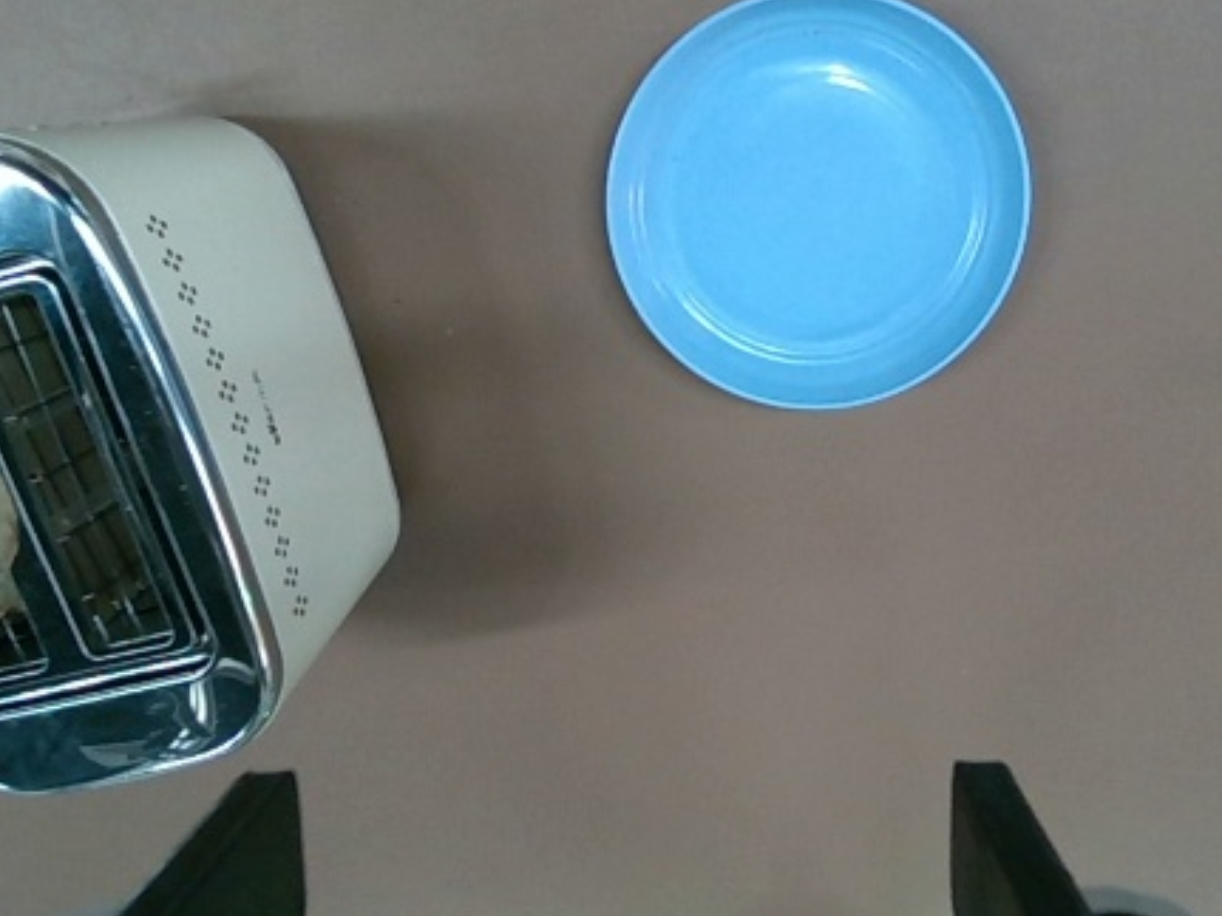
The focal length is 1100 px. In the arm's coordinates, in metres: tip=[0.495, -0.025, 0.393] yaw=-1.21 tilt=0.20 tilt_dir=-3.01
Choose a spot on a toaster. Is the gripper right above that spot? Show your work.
Toaster: pixel (256, 392)
Spot straight below the gripper: (717, 278)
Error right in the image ≈ -0.181 m
Error up in the image ≈ -0.020 m
Image right, in the arm's axes = (cos(yaw), sin(yaw)) = (cos(-1.21), sin(-1.21)) = (0.353, -0.936)
Image up, in the arm's axes = (-sin(yaw), cos(yaw)) = (0.936, 0.353)
Move = error right * image right + error up * image up = -0.181 * (0.353, -0.936) + (-0.020) * (0.936, 0.353) = (-0.083, 0.162) m
Goal = tip + move = (0.495, -0.025) + (-0.083, 0.162) = (0.412, 0.137) m
Length of the move = sqrt((-0.083)^2 + 0.162^2) = 0.182 m
Lined up (within 0.02 m)? 0.182 >= 0.02, so no
